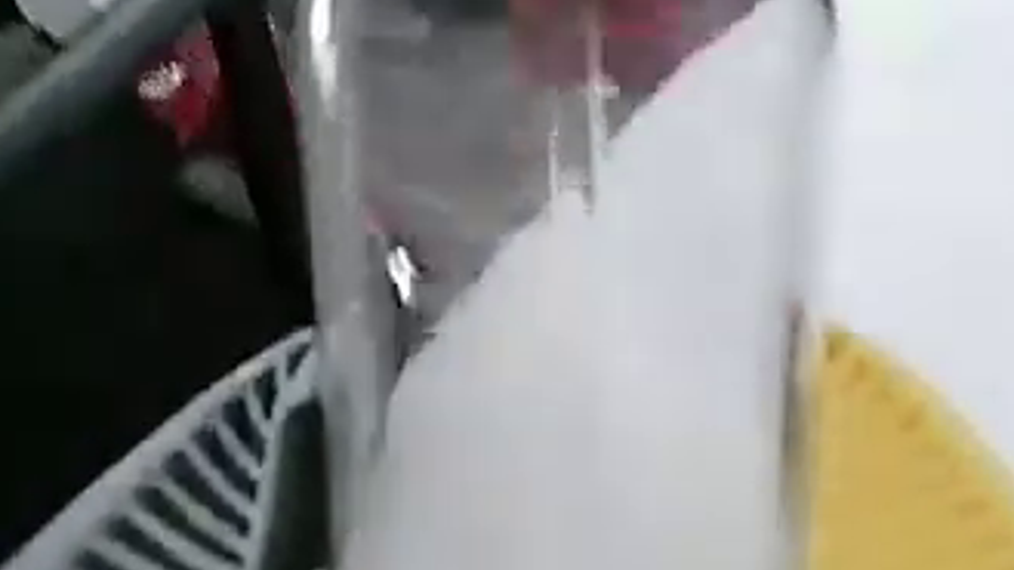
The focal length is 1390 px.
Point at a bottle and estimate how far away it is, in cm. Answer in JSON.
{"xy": [565, 32], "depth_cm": 10.4}
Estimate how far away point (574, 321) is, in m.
0.107
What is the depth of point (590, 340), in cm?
10.7
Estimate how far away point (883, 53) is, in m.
0.696
